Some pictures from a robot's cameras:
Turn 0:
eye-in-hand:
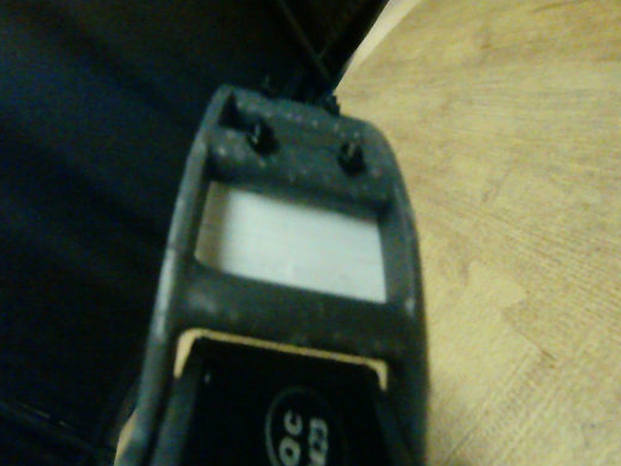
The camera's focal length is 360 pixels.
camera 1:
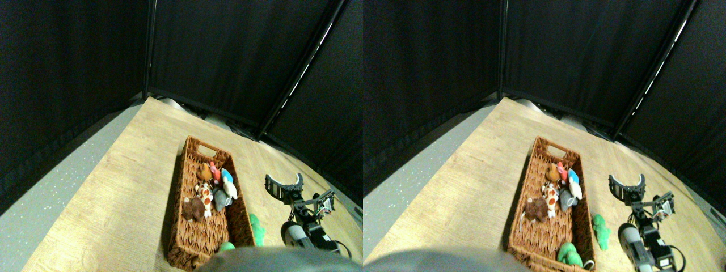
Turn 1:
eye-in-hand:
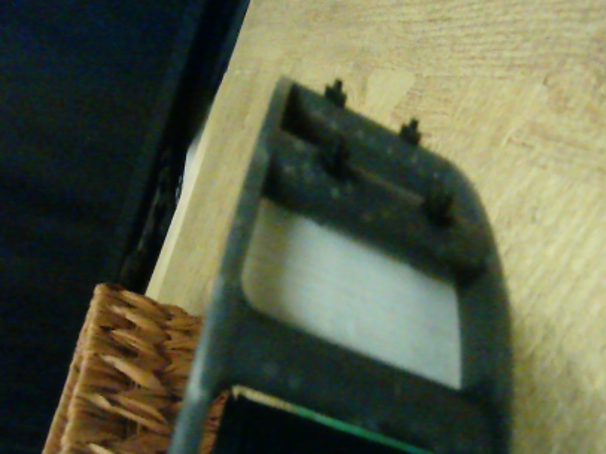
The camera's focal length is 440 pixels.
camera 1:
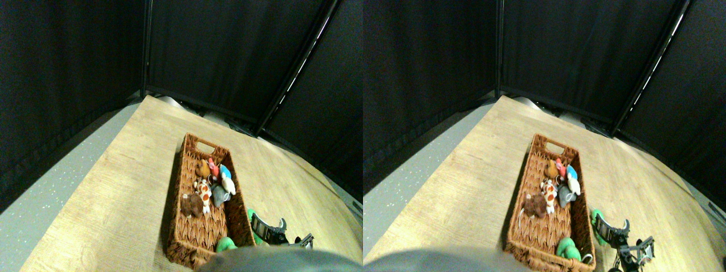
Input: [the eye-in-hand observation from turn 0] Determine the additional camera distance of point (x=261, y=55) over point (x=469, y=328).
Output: 30 cm.
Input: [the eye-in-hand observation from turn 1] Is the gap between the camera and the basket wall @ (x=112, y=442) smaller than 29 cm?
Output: Yes.
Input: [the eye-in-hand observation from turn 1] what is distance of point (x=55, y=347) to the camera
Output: 53 cm.
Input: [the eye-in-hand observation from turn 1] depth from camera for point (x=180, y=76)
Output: 54 cm.
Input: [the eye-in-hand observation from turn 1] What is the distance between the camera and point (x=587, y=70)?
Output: 11 cm.
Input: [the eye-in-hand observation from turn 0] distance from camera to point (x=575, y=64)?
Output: 25 cm.
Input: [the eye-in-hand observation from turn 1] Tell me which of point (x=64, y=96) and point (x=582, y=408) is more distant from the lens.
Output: Point (x=64, y=96).
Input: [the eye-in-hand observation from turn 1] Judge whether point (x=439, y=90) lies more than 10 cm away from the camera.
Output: Yes.
